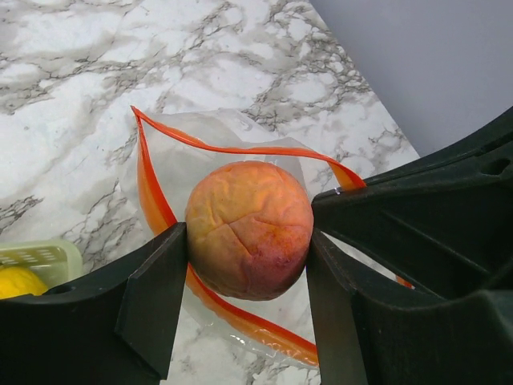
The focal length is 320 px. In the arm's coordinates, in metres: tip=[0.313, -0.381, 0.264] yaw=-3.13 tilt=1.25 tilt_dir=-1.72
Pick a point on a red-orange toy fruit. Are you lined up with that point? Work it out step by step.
Red-orange toy fruit: pixel (249, 228)
Spot straight below the gripper: (245, 235)
Gap right in the image ≈ -0.009 m
Gap up in the image ≈ -0.004 m
Image right, in the arm's axes = (cos(yaw), sin(yaw)) = (cos(-3.13), sin(-3.13)) = (-1.000, -0.012)
Image up, in the arm's axes = (-sin(yaw), cos(yaw)) = (0.012, -1.000)
Move = gap right · image right + gap up · image up = -0.009 · (-1.000, -0.012) + (-0.004) · (0.012, -1.000) = (0.009, 0.004) m
Target = tip + move = (0.313, -0.381) + (0.009, 0.004) = (0.322, -0.377) m
Distance to move = √(0.009² + 0.004²) = 0.010 m
Lined up (within 0.02 m)? 0.010 < 0.02, so yes
